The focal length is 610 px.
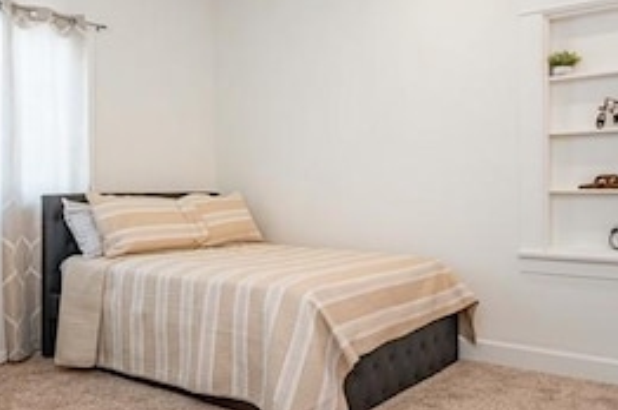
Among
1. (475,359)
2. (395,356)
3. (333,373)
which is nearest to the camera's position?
(333,373)

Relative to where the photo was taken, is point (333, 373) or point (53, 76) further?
point (53, 76)

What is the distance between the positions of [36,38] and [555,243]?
3.31 m

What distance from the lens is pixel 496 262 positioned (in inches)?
139

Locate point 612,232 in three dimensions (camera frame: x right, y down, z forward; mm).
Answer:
(1641, 146, 3262)

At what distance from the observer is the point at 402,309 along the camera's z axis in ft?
9.88

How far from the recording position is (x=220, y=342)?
9.18ft

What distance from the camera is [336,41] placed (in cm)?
421

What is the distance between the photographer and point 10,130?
367 centimetres

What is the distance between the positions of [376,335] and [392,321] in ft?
0.58

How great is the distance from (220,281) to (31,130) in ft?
5.84

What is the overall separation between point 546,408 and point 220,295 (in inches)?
62.7

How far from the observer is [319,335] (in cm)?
251

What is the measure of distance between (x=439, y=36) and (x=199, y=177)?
2183mm

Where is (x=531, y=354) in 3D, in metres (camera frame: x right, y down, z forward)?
(1.26, 0.84, 3.40)

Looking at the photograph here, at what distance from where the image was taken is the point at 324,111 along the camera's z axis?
4303 millimetres

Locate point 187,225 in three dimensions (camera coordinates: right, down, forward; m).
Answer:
(-0.78, 0.13, 3.96)

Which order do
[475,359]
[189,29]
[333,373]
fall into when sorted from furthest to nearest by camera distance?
[189,29] → [475,359] → [333,373]

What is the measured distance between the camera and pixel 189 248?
3911 millimetres

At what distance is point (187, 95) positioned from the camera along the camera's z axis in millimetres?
4773

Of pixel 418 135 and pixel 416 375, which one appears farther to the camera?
pixel 418 135

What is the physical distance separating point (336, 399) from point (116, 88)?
9.21 feet

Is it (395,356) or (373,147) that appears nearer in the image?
(395,356)
